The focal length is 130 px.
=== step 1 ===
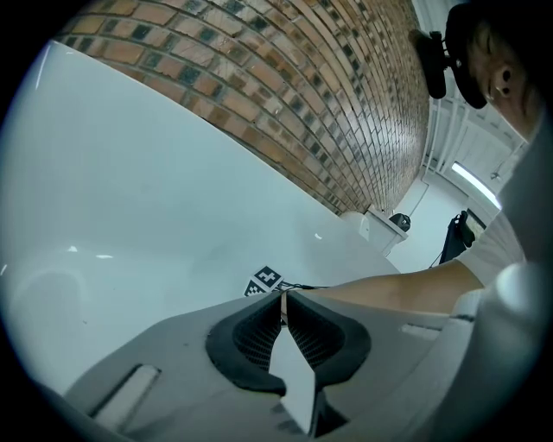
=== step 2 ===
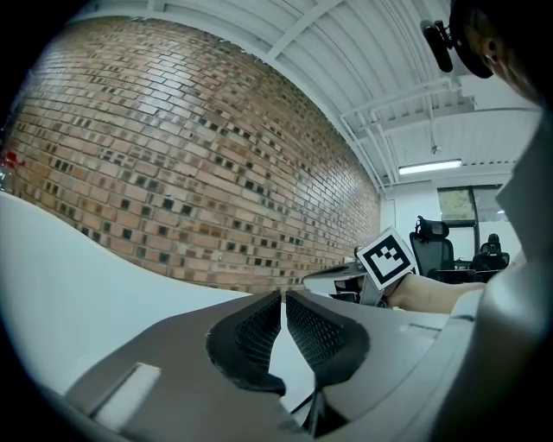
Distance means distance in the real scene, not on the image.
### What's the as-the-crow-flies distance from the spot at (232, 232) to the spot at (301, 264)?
about 0.583 m

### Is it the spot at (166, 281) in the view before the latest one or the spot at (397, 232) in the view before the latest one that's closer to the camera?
the spot at (166, 281) in the view before the latest one

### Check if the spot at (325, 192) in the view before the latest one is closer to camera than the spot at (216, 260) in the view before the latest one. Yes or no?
no

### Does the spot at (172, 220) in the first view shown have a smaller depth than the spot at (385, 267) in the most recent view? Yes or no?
no

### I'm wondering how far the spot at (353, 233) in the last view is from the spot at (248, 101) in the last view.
about 1.785 m

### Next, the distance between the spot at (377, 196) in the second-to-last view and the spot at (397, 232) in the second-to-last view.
about 0.433 m

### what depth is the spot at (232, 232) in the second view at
about 0.669 m

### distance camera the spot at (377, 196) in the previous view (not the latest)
about 1.198 m

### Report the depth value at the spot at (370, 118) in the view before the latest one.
about 0.505 m

